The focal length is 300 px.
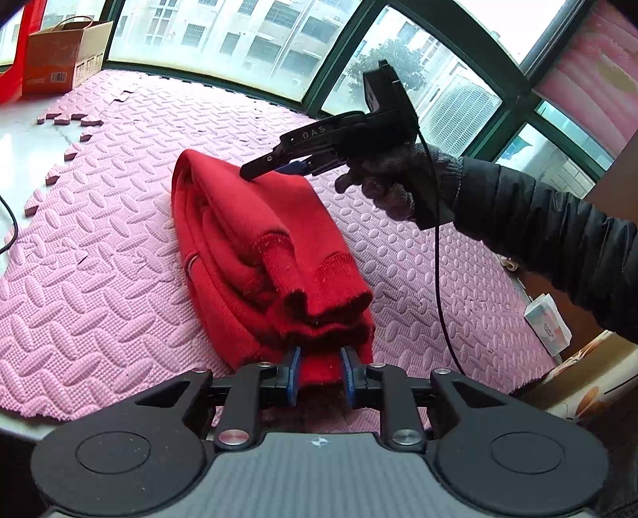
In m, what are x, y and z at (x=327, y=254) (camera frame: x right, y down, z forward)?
(0.005, -0.019, 0.211)

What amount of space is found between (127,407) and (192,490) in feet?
0.114

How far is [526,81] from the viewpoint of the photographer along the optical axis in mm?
643

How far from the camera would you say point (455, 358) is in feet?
1.052

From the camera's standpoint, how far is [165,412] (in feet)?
0.212

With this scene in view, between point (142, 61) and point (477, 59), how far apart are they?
918 millimetres

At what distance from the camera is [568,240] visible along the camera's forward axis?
23.5 centimetres

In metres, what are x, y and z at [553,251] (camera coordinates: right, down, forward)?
(0.255, -0.032, 0.251)

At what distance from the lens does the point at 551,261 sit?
0.258 m

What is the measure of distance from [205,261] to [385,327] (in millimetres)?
194

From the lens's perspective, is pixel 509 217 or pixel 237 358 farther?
pixel 509 217

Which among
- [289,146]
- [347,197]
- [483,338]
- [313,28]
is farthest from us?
[313,28]

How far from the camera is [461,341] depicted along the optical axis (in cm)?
35.6

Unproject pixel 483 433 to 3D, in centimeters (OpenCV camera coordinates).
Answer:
(3.9, 3.7, 5.7)

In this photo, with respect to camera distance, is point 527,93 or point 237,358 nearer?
point 237,358

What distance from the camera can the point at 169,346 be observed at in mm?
186

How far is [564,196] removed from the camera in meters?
0.240

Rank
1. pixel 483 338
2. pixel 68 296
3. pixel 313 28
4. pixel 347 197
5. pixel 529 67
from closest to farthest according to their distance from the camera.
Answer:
pixel 68 296
pixel 483 338
pixel 347 197
pixel 313 28
pixel 529 67

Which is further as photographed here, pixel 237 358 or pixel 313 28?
pixel 313 28

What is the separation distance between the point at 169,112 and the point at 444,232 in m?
0.584

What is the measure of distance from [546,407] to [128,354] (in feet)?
2.209

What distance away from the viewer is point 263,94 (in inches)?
25.35

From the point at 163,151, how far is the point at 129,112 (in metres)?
0.148
